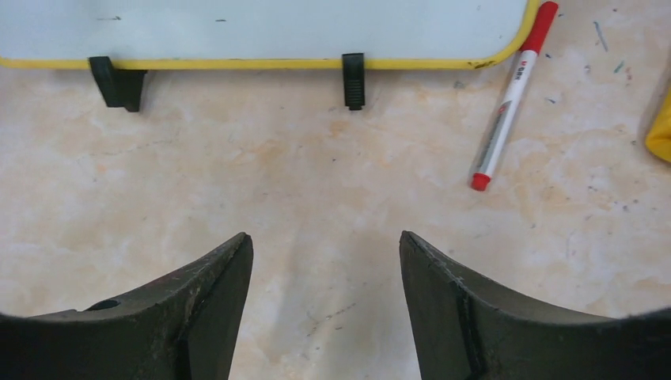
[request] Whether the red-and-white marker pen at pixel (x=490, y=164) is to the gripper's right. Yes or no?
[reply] yes
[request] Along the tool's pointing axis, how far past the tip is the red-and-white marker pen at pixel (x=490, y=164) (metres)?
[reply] about 0.062 m
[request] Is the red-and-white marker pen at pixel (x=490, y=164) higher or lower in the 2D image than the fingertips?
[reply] higher
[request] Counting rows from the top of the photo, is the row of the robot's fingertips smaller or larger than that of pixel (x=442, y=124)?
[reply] larger
